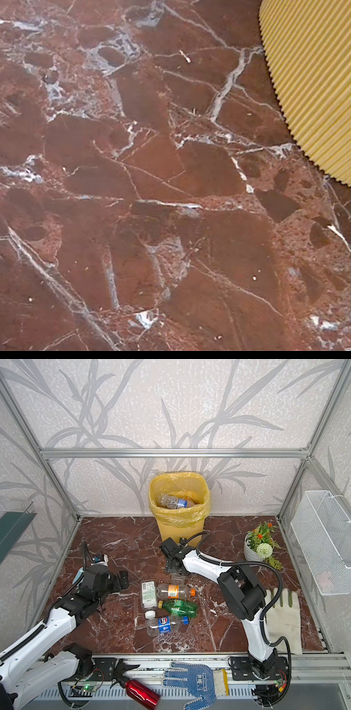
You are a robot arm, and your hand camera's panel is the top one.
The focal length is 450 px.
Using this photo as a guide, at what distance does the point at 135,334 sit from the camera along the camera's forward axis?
9.46 inches

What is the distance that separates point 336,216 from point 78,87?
0.641 feet

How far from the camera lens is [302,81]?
1.181 ft

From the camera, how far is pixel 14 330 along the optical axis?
0.705ft

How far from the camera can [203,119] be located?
34.6 centimetres

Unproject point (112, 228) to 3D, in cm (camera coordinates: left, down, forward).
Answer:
(3.9, 3.0, 27.0)

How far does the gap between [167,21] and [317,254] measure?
201mm

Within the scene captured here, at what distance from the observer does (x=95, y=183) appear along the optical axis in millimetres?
283

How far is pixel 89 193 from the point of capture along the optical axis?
0.911 ft

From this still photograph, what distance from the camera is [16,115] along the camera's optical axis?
0.944 ft

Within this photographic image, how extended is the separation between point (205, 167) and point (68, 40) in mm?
132

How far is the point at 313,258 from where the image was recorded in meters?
0.316

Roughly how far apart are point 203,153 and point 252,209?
0.159 feet

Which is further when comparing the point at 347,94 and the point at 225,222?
the point at 347,94

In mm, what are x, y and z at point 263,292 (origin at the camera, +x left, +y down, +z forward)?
(-52, 68, 287)

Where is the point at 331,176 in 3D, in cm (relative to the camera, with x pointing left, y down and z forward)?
(-10.6, 0.4, 36.0)

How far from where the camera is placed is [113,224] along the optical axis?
27.2 centimetres
